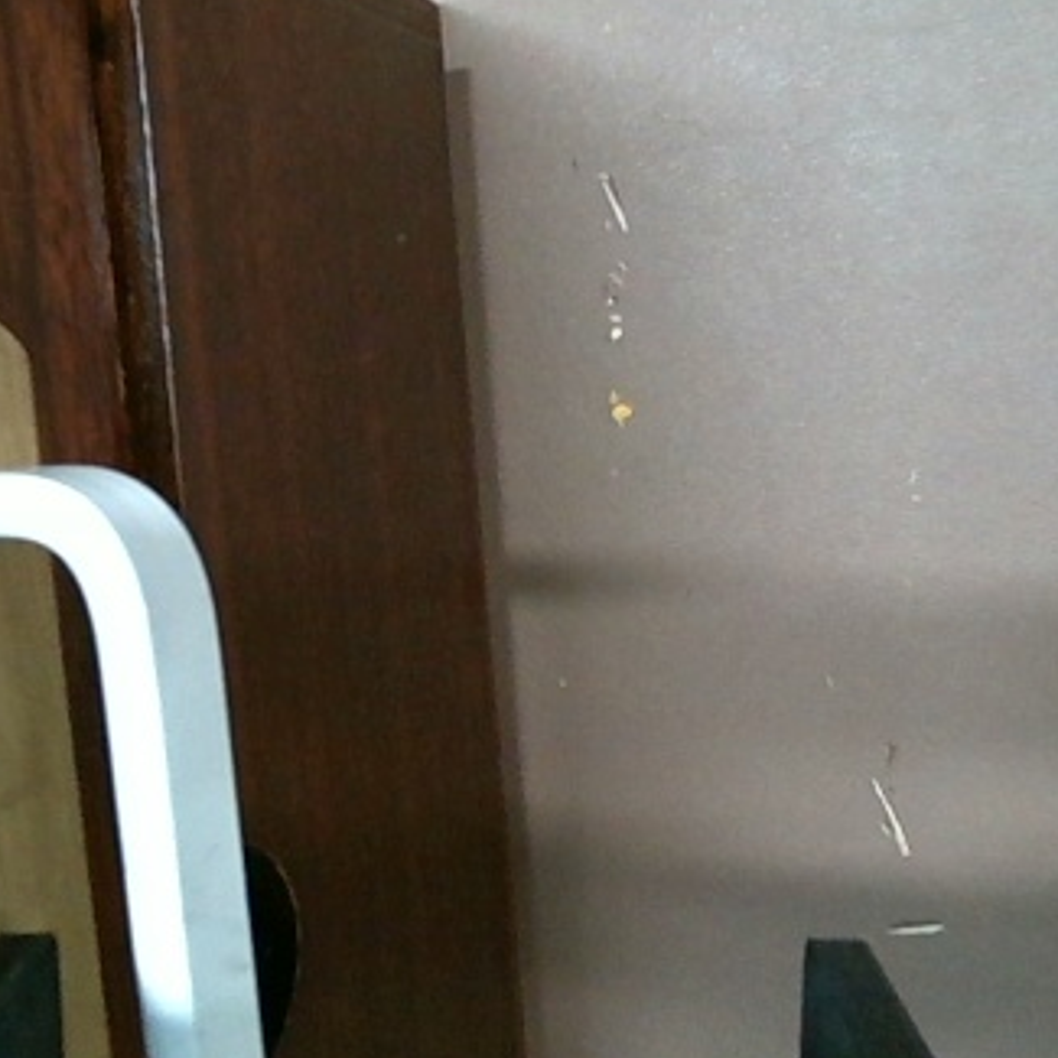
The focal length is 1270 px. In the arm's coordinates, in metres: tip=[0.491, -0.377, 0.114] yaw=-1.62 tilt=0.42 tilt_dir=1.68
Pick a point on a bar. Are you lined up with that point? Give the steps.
Bar: pixel (187, 870)
Going straight down, the gripper lands at: (694, 695)
Gap right in the picture ≈ -0.013 m
Gap up in the picture ≈ 0.025 m (as if seen from straight overhead; perspective puts the point's pixel below the landing spot)
Picture right, in the arm's axes = (cos(yaw), sin(yaw)) = (cos(-1.62), sin(-1.62)) = (-0.049, -0.999)
Picture up, in the arm's axes = (-sin(yaw), cos(yaw)) = (0.999, -0.049)
Move = gap right * picture right + gap up * picture up = -0.013 * (-0.049, -0.999) + 0.025 * (0.999, -0.049) = (0.026, 0.012) m
New position = tip + move = (0.491, -0.377) + (0.026, 0.012) = (0.517, -0.365) m
Distance to move = sqrt(0.026^2 + 0.012^2) = 0.029 m
Lined up (within 0.02 m)? 0.029 >= 0.02, so no
